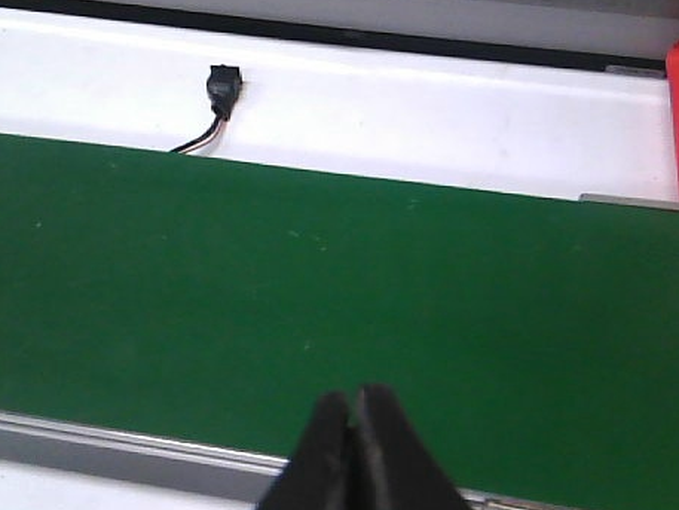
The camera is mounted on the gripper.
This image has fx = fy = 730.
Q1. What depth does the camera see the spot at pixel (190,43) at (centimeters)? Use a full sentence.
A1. The spot at pixel (190,43) sits 53.7 cm from the camera.

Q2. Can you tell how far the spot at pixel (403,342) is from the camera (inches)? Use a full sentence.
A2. From the lens, the spot at pixel (403,342) is about 12.4 in away.

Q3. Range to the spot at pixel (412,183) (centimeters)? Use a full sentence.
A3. The z-distance from the camera to the spot at pixel (412,183) is 36.3 cm.

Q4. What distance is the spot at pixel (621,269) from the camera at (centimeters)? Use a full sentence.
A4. The estimated depth of the spot at pixel (621,269) from the camera is 33.0 cm.

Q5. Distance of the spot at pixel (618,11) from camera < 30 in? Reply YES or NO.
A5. YES

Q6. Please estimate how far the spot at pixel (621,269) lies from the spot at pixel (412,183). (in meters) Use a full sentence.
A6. Measured point to point, the spot at pixel (621,269) and the spot at pixel (412,183) are 0.106 m apart.

